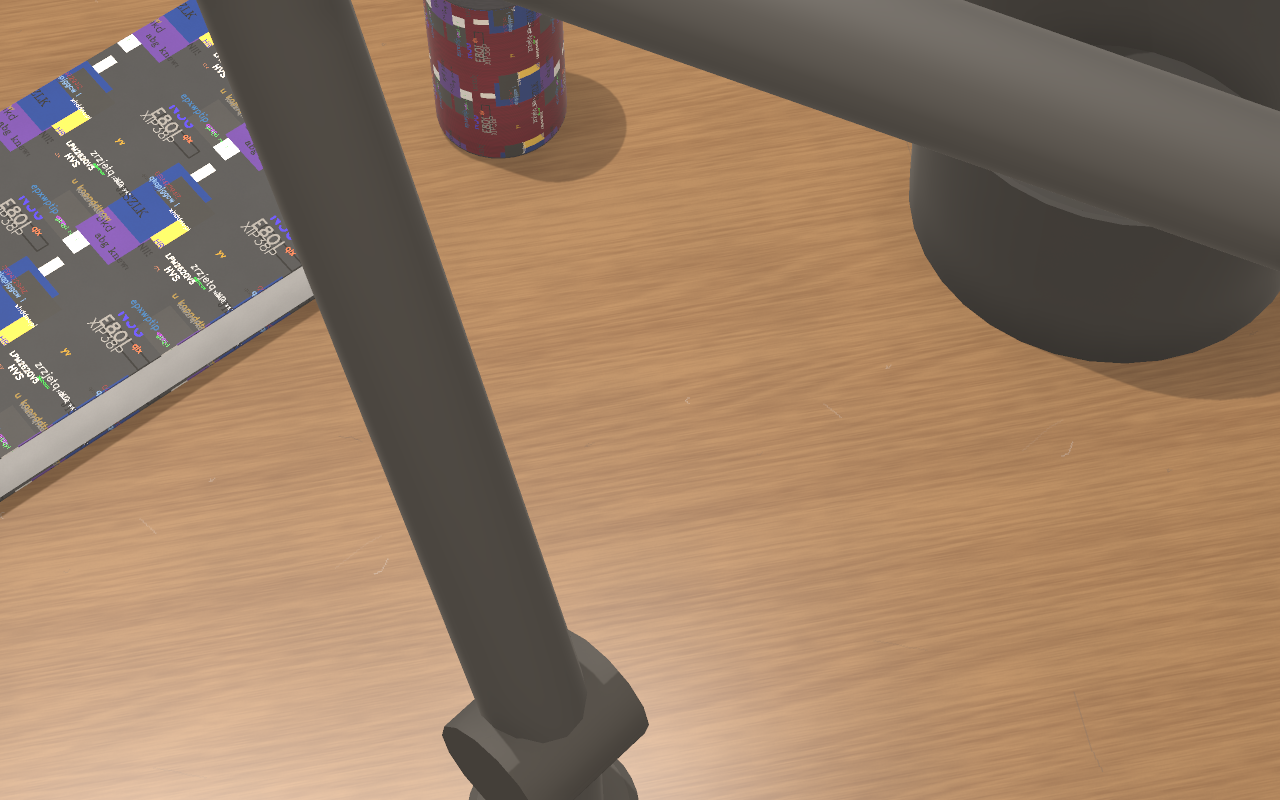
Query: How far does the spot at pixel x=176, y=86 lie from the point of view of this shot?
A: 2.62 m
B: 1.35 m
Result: B
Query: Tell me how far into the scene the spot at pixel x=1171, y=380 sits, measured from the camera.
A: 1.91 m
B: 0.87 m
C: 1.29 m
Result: C
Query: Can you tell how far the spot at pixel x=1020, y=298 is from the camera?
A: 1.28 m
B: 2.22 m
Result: A
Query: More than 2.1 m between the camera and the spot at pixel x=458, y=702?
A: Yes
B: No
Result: B
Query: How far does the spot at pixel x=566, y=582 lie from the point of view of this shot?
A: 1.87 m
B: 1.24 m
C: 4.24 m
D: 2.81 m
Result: B
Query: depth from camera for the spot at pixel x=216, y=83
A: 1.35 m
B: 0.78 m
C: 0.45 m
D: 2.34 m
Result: A
